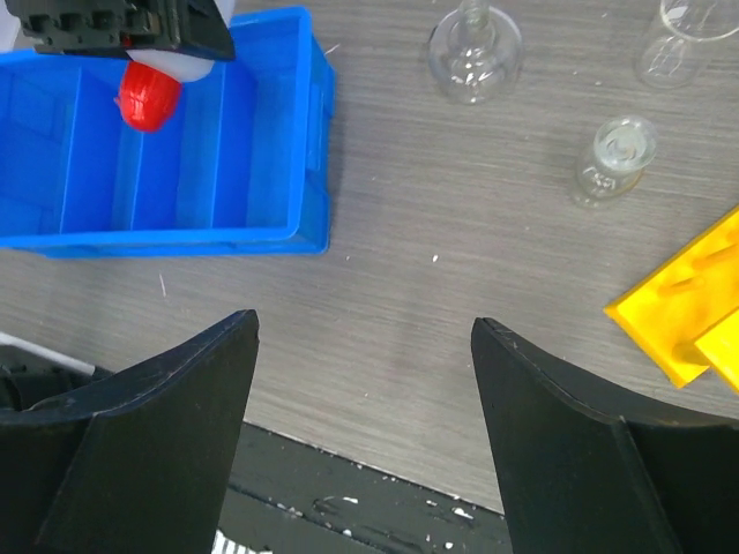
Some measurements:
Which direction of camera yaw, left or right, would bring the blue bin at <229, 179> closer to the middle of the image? left
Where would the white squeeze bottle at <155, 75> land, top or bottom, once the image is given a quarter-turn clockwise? top
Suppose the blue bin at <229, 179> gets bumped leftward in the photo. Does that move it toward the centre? no
